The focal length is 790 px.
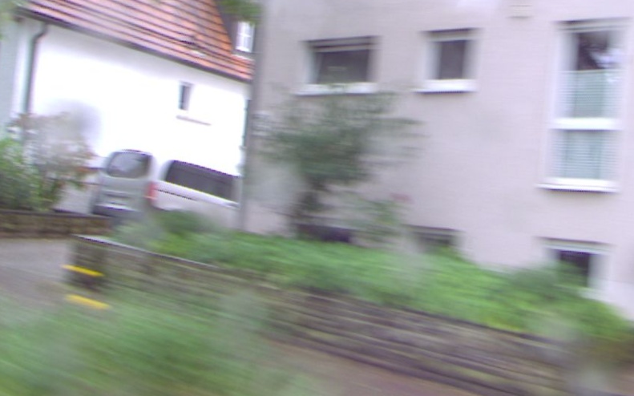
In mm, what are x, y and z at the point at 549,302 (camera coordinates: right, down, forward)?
(2017, 873, 6625)

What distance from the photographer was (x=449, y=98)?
10.9 metres

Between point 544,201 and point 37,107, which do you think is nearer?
point 544,201

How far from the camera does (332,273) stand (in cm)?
782

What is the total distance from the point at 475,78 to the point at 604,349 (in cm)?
490

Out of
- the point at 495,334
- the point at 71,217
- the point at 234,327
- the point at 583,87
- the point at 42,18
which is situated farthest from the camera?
the point at 42,18

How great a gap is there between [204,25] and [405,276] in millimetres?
17565

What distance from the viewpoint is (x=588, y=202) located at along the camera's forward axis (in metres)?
9.35

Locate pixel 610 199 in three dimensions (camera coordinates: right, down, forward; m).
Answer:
(3.54, 0.01, 9.15)

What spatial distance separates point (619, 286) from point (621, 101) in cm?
217

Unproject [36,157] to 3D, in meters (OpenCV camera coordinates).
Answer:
(-5.34, -0.74, 16.50)

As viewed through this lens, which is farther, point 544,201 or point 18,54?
point 18,54

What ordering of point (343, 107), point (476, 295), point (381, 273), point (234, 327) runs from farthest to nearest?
point (343, 107), point (234, 327), point (381, 273), point (476, 295)

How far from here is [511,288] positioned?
6764 mm

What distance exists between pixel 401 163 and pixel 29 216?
7886 millimetres

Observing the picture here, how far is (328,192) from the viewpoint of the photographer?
32.8 feet

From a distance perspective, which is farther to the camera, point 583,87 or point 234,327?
point 583,87

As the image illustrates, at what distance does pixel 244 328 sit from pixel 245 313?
17 cm

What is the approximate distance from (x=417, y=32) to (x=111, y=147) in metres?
11.1

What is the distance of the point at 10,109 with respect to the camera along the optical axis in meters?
18.6

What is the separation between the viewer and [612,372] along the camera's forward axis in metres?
6.89

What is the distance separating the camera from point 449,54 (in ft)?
36.6

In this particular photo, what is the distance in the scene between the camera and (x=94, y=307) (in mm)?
8729
